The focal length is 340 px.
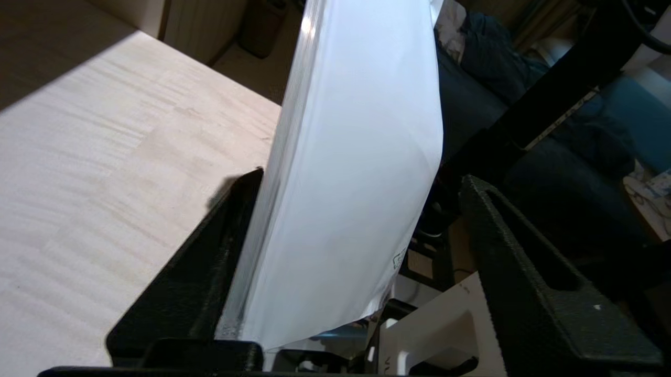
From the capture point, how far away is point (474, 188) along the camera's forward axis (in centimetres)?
11.5

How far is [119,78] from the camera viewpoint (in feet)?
1.012

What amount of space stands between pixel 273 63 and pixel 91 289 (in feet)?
6.375

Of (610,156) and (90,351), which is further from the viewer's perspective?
(610,156)

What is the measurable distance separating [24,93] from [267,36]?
1785 mm

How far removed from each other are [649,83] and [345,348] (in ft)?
8.038

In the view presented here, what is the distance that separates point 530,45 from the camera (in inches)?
107.19

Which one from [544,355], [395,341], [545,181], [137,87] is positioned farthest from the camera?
[545,181]

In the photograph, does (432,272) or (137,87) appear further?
(432,272)

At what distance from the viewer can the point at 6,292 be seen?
17.4cm

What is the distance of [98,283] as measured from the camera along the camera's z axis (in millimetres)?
198

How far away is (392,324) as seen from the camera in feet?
1.654

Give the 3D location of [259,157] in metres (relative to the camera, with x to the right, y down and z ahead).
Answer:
(-0.077, -0.035, 0.338)

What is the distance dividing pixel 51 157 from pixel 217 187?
0.113 m

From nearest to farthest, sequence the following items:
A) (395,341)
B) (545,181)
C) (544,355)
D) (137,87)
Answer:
1. (544,355)
2. (137,87)
3. (395,341)
4. (545,181)

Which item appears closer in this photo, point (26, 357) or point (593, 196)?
point (26, 357)

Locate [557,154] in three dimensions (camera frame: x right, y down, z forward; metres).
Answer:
(1.010, -0.172, 1.550)

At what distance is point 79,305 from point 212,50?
5.080 ft

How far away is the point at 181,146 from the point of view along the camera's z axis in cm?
29.7

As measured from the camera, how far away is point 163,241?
0.235 m

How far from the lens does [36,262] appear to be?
0.189 m

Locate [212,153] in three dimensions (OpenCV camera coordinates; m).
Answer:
(-0.113, -0.035, 0.309)

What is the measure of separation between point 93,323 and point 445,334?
357 millimetres
